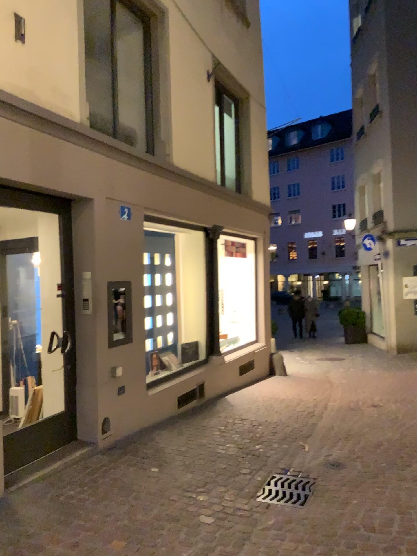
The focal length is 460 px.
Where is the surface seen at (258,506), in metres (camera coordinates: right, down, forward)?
(0.35, 1.63, 3.20)

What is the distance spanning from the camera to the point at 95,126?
435 cm

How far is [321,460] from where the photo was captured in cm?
415

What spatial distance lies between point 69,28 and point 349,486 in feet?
14.9

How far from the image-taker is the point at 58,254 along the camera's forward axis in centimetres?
463

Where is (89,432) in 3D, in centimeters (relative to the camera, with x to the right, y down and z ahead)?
(-112, 152, 434)

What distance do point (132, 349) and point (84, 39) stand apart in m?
3.07

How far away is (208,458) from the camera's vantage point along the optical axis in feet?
13.7

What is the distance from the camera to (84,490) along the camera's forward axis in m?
3.40

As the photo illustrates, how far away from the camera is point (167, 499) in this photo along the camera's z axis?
3.27 metres

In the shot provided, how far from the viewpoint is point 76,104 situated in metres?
4.16

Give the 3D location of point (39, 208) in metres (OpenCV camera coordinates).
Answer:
(-1.49, -0.56, 4.06)

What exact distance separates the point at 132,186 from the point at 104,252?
0.80 m

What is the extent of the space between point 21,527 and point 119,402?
1955mm

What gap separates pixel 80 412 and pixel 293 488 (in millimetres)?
2091

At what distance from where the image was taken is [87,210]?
434cm

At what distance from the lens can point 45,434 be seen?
4035 mm

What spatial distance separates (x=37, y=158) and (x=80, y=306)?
1414 mm
